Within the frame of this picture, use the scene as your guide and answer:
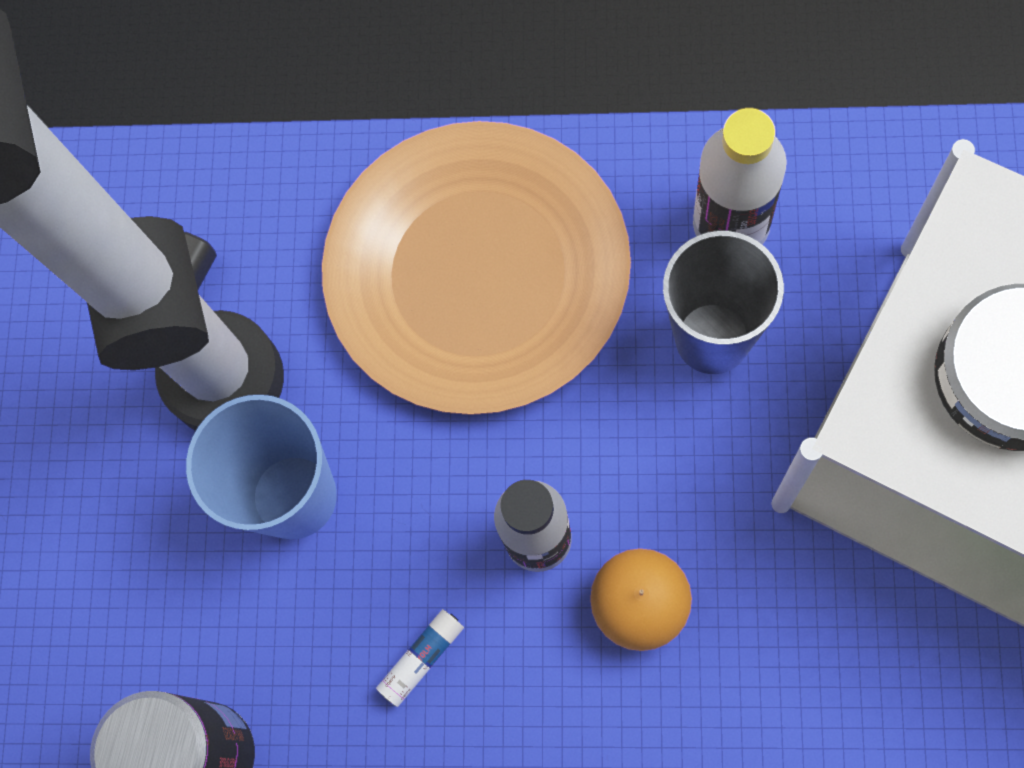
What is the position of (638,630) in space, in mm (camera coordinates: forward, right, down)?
(881, 76, 148)

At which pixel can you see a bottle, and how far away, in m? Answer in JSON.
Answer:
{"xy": [533, 525], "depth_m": 0.834}

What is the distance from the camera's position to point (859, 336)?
0.971 metres

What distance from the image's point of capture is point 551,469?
96.3 centimetres

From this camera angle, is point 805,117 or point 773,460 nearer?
point 773,460

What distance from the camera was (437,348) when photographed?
98.6cm

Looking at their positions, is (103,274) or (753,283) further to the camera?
(753,283)

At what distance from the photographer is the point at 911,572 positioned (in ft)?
3.046

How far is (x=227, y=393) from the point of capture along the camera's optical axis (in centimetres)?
95.0

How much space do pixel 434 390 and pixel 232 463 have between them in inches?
5.49

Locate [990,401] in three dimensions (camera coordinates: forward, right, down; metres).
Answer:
(0.755, 0.247, 0.009)

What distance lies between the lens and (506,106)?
1.771 metres

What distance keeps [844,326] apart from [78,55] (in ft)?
3.962

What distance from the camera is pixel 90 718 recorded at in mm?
942

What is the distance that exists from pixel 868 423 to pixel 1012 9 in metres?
1.147

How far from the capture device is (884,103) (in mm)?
1736

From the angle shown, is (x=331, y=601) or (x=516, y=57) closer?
(x=331, y=601)

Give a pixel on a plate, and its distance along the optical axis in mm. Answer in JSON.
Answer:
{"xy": [476, 267], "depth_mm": 1000}

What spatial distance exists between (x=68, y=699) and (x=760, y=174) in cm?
55.1
